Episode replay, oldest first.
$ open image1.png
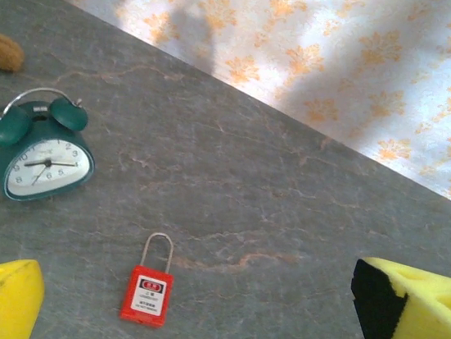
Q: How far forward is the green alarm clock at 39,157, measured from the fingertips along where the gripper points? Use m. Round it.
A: 0.19
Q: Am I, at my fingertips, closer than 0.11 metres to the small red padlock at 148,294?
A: No
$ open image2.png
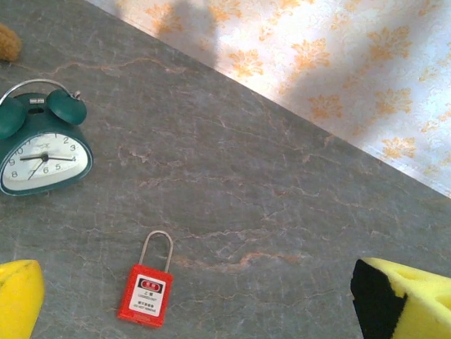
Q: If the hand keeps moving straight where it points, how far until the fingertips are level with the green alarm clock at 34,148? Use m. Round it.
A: 0.18
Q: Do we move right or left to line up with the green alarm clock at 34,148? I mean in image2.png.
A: left
